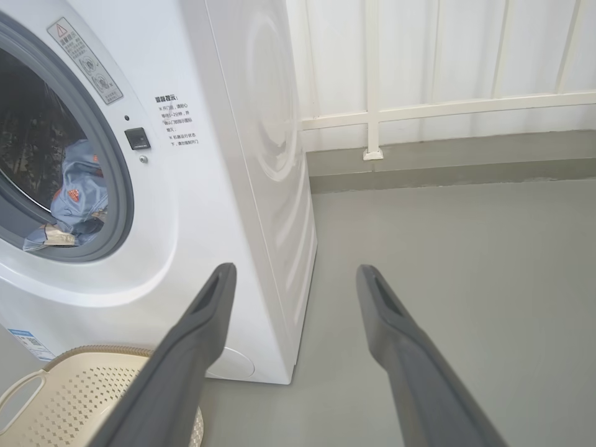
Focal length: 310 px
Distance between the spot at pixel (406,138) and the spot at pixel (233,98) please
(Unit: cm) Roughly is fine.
roughly 112 cm
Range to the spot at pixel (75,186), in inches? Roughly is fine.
roughly 18 in
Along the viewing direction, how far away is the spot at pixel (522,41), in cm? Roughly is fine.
roughly 102 cm
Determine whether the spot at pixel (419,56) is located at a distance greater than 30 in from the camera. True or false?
true
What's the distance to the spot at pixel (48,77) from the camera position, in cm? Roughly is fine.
roughly 30 cm
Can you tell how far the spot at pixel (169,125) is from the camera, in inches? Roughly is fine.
roughly 12 in
